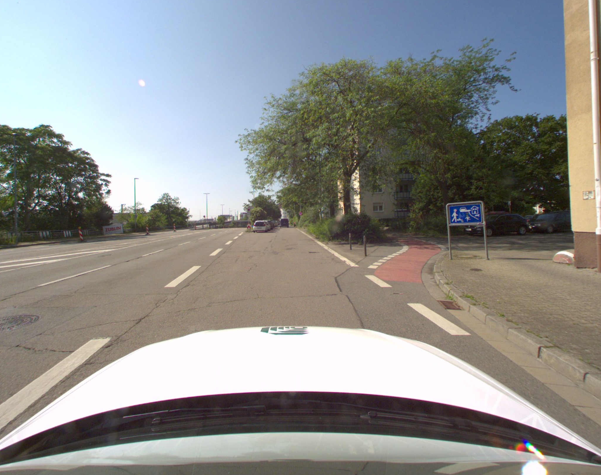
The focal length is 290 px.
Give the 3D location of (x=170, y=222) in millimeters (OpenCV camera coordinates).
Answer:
(-35251, -4009, 74032)

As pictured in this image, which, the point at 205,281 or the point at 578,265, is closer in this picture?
the point at 205,281

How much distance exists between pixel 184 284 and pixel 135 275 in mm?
1971

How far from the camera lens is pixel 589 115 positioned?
6.75 metres

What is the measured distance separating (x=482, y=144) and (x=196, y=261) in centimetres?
3609

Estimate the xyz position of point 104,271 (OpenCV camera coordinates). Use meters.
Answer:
(-6.01, 1.01, 8.37)

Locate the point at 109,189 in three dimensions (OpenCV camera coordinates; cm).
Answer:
(-2904, -713, 4079)

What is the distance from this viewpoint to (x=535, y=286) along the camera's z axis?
575cm

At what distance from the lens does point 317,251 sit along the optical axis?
13551 millimetres

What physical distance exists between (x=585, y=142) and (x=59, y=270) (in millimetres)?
14439

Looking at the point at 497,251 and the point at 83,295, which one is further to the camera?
the point at 497,251

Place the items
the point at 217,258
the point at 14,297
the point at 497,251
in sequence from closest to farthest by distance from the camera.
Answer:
the point at 14,297
the point at 217,258
the point at 497,251

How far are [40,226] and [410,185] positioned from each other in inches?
1986

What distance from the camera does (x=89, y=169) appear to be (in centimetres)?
3926

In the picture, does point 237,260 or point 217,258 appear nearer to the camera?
point 237,260

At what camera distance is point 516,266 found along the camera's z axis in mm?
7882

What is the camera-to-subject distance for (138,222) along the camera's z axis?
52.9 m

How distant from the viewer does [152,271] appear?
27.0 ft

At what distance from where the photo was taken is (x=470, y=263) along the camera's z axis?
9135 millimetres

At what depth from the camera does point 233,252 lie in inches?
516

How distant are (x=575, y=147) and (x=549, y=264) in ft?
9.59

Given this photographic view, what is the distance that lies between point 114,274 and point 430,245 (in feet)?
47.0

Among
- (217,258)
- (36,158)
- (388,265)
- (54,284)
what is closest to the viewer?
(54,284)
